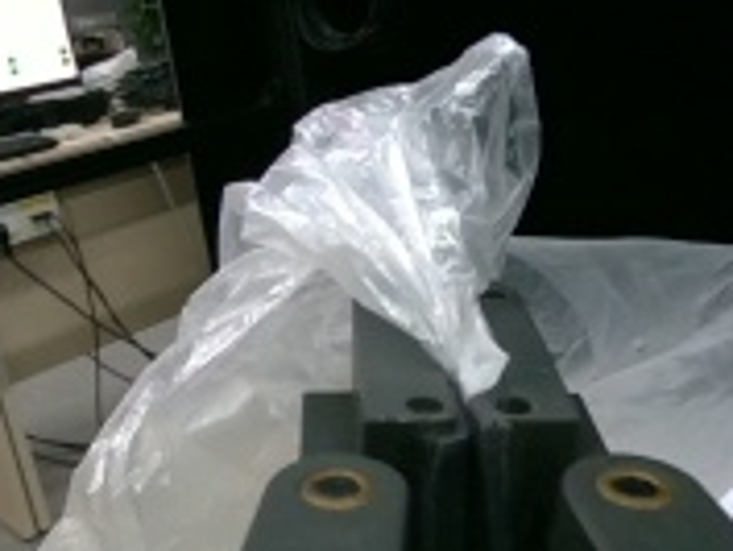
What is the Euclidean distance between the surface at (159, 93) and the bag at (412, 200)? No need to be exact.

The estimated distance from the bag at (412, 200) to the surface at (159, 93) is 207 cm.

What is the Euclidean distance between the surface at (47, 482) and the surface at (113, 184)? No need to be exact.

The estimated distance from the surface at (113, 184) to the surface at (47, 482) is 71 cm.

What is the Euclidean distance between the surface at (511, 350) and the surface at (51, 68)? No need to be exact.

The estimated distance from the surface at (51, 68) to the surface at (511, 350) is 194 cm.

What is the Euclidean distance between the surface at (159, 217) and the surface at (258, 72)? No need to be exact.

The estimated distance from the surface at (258, 72) to the surface at (159, 217) is 49 cm.

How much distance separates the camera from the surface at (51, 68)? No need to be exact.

The surface at (51, 68) lies at roughly 186 cm from the camera.

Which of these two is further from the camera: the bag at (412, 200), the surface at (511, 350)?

Looking at the bag at (412, 200) and the surface at (511, 350), the one further back is the bag at (412, 200).

